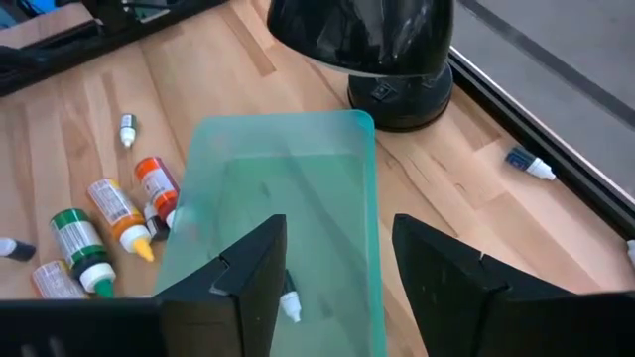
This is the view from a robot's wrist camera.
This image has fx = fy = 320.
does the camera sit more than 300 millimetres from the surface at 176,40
yep
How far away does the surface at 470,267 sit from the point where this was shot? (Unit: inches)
2.8 inches
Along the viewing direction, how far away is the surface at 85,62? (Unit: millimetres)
531 millimetres
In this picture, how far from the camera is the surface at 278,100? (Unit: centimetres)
44.0 centimetres
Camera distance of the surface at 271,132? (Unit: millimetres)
376 millimetres
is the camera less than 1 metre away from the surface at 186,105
yep
